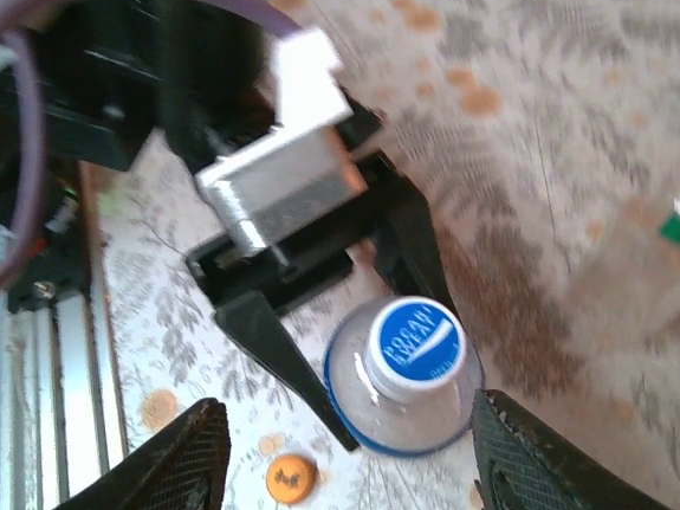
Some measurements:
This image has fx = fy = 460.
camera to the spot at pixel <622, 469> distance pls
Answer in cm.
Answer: That's 28.1 centimeters.
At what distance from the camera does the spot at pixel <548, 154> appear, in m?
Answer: The spot at pixel <548, 154> sits about 0.411 meters away.
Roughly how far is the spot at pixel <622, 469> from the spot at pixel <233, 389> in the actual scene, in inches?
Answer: approx 10.3 inches
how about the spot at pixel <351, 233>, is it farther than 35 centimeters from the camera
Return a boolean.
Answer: false
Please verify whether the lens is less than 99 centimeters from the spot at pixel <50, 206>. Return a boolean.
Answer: true
